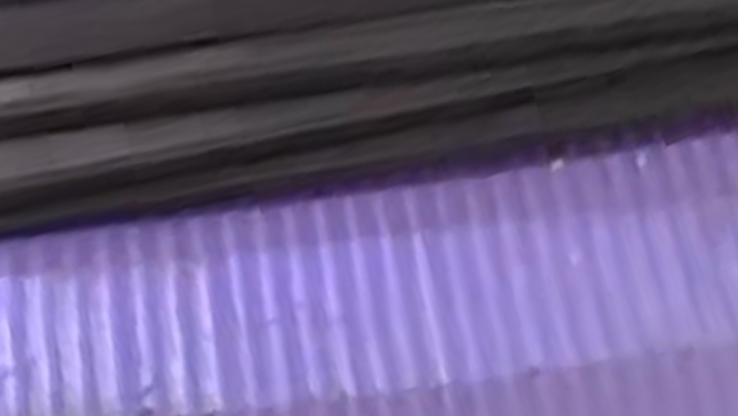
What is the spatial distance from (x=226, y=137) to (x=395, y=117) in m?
0.051

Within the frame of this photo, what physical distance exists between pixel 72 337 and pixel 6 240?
0.039 meters

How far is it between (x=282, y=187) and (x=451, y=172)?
0.053 meters

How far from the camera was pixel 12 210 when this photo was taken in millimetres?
435

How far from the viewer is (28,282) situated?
441mm

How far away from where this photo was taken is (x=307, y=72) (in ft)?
1.428

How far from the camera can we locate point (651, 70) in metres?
0.449

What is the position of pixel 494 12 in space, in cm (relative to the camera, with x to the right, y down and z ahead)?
(3.8, -5.9, 43.8)

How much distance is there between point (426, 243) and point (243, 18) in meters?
0.089

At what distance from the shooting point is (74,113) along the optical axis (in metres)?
0.433

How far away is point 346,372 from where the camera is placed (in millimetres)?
435

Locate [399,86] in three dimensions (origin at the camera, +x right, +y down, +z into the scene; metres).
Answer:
(0.009, -0.037, 0.437)

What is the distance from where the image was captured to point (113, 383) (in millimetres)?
427

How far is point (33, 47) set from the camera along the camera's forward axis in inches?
17.13

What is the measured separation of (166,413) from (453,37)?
139 mm

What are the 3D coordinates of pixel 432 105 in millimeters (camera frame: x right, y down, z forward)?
(19, -31, 441)

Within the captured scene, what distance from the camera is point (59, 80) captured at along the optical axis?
0.435m

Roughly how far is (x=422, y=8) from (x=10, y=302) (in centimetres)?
15.0
